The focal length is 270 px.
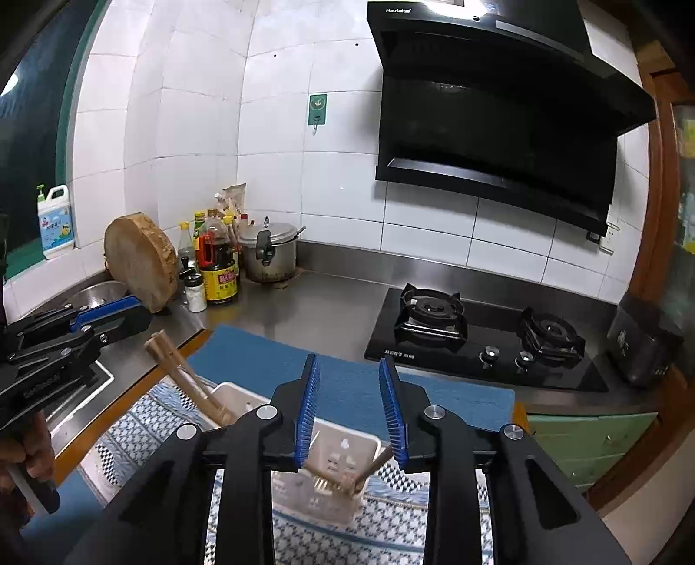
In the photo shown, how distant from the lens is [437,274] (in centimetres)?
93.5

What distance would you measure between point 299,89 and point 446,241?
32.29 inches

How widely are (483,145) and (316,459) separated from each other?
0.90 meters

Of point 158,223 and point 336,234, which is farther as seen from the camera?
point 336,234

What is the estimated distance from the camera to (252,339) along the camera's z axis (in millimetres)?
577

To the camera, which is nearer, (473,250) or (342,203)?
(473,250)

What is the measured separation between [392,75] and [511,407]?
0.96m

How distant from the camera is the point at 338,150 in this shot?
874 millimetres

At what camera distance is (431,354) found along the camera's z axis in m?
0.63

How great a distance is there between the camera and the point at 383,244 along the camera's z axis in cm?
97.4

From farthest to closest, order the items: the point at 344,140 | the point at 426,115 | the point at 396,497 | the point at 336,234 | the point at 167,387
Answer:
the point at 336,234 → the point at 344,140 → the point at 426,115 → the point at 167,387 → the point at 396,497

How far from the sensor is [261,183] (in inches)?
39.61

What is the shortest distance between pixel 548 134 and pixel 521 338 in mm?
679

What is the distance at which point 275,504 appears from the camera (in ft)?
0.87

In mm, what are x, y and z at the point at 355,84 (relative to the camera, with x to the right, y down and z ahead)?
(32, -767, 747)

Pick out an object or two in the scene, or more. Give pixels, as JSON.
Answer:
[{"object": "dark window", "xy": [31, 144]}]

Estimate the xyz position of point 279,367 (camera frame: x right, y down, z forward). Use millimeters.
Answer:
(-134, 145, 513)

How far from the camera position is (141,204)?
68.9 cm
